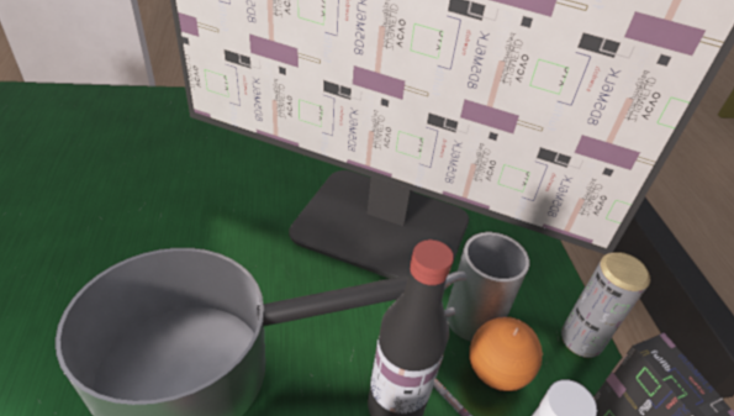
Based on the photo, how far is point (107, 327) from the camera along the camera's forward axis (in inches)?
21.86

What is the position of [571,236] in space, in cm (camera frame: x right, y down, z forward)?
(24.9, 3.4, 61.4)

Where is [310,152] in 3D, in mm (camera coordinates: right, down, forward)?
(-73, -73, 700)

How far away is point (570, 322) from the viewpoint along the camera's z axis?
0.594 metres

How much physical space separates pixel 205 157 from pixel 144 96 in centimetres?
19.9

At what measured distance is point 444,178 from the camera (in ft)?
2.093

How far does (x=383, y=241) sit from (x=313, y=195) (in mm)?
137

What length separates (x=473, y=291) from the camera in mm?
557

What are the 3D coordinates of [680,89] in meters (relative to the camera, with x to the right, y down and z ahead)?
(0.294, -0.112, 0.467)

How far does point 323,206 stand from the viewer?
29.36 inches

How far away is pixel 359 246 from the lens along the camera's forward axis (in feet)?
2.277

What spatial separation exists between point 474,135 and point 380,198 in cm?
17.8

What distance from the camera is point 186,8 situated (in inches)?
25.12

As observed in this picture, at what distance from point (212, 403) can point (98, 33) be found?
1587 millimetres

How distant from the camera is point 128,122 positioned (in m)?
0.868

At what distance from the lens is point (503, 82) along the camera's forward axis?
0.533 m
